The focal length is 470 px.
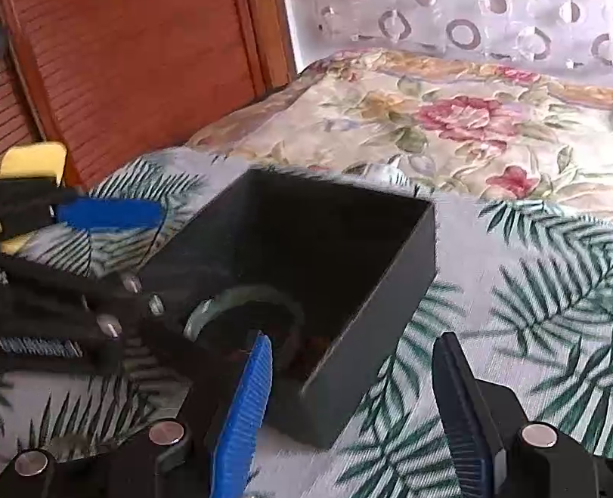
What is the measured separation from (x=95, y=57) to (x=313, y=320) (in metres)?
0.928

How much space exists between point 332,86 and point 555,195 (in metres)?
0.709

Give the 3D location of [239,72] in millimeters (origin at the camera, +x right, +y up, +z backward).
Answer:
(-207, 525, -1323)

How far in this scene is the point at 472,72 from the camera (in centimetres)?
123.1

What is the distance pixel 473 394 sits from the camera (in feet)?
0.296

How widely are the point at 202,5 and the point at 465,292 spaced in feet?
3.839

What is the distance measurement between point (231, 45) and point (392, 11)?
1.049 meters

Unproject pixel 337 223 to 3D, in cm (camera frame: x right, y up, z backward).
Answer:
(1.8, 1.5, -27.6)

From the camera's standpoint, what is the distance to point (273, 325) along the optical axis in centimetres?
26.6

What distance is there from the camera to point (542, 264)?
0.260 metres

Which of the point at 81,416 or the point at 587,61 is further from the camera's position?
the point at 587,61

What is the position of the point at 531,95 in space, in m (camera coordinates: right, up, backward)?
(0.597, 0.410, -1.093)

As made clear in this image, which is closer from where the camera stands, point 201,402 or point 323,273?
point 201,402

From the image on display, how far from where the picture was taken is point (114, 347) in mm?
137

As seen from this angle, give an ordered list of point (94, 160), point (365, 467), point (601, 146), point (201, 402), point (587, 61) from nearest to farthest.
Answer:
point (201, 402) → point (365, 467) → point (601, 146) → point (94, 160) → point (587, 61)

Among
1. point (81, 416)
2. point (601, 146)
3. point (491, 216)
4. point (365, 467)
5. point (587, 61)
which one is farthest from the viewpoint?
point (587, 61)

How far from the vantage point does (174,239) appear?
262 mm

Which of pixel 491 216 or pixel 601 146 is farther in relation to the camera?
pixel 601 146

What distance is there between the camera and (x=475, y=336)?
0.768 ft

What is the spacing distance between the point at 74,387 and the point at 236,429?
0.228 metres

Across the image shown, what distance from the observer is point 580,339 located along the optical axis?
213 millimetres

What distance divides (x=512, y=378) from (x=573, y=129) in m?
0.959

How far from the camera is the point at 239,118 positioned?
44.69 inches
